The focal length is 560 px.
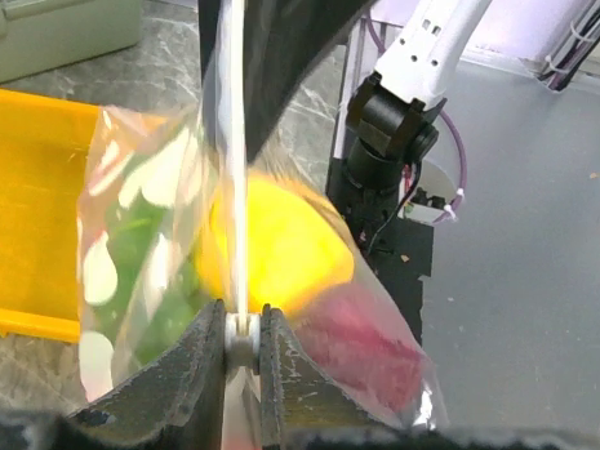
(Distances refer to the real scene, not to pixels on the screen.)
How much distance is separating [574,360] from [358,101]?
344mm

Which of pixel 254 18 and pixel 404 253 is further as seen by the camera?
pixel 404 253

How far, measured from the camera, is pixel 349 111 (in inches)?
21.57

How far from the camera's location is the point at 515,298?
605 millimetres

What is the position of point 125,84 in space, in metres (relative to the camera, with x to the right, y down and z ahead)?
(-0.213, -0.171, 0.676)

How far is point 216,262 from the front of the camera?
0.502 feet

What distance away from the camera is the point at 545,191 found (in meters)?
0.703

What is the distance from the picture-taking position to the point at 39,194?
56.6cm

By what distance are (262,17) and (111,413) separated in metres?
0.091

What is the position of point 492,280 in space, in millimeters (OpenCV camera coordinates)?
(208, 61, 613)

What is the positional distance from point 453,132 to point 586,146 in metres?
0.192

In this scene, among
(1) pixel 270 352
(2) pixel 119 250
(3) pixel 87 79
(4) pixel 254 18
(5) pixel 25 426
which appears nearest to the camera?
(5) pixel 25 426

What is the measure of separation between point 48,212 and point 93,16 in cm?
23.9

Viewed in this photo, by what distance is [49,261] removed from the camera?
0.527m

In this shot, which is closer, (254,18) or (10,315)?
(254,18)

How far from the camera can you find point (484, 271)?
2.023 feet

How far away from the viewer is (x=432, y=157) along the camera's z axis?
0.698 metres

